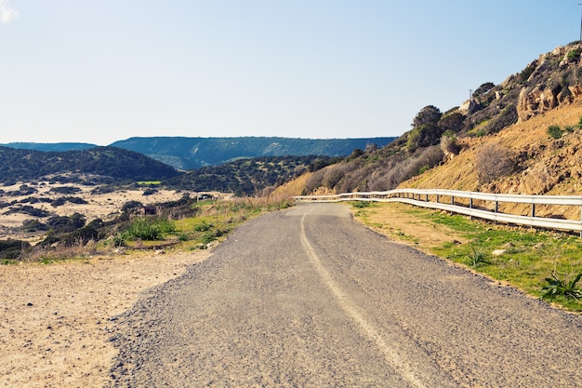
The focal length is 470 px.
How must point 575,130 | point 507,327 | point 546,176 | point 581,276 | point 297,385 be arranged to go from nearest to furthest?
point 297,385 → point 507,327 → point 581,276 → point 546,176 → point 575,130

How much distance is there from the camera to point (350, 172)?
57031mm

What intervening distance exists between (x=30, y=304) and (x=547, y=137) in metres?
20.0

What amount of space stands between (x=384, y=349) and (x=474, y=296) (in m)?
2.97

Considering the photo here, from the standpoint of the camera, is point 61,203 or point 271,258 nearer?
point 271,258

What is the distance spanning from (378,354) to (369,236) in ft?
34.6

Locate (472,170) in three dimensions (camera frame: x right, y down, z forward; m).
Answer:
(9.20, -1.18, 23.83)

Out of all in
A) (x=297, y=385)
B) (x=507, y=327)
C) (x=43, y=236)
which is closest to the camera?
(x=297, y=385)

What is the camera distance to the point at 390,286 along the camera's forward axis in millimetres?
8102

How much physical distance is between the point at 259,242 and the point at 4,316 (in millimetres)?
8189

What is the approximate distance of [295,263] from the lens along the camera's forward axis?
34.4ft

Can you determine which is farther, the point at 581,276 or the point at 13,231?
the point at 13,231

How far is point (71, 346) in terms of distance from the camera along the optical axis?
559 cm

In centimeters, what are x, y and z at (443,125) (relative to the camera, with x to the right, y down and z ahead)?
(1786, -803, 5497)

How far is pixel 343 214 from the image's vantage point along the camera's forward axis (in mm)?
24719

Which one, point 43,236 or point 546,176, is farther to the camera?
point 43,236

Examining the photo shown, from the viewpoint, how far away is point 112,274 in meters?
10.5

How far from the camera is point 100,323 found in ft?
21.5

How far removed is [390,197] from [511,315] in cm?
2805

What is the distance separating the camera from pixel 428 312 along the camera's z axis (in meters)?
6.48

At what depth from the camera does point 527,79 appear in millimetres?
53219

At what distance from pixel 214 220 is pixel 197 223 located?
236cm

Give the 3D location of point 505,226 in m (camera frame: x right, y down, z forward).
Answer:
(6.82, 1.04, 14.98)
